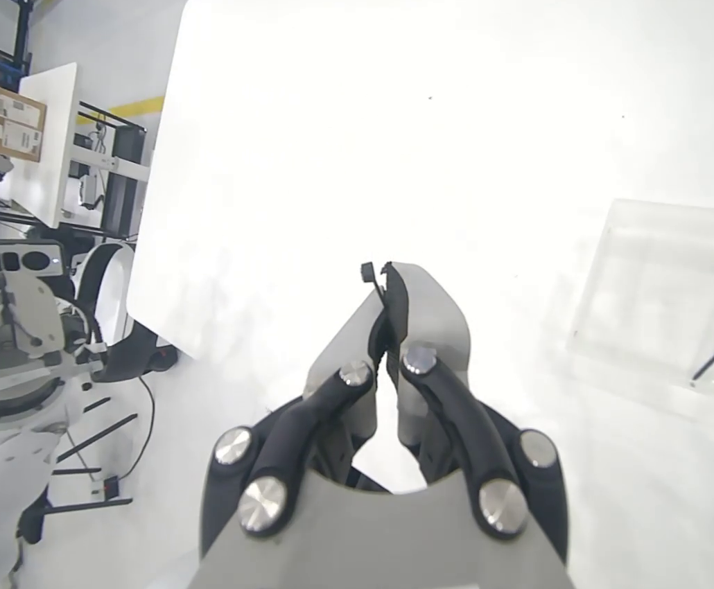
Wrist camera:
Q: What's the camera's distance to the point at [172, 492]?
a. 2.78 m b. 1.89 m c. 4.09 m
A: b
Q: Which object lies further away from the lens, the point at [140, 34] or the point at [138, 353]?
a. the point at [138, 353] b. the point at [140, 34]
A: b
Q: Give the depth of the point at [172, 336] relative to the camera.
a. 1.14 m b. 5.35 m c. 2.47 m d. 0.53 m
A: d
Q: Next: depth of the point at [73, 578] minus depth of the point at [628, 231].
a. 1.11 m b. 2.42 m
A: b
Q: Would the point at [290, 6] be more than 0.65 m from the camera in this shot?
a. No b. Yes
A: a
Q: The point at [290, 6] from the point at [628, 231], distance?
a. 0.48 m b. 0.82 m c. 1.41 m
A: a
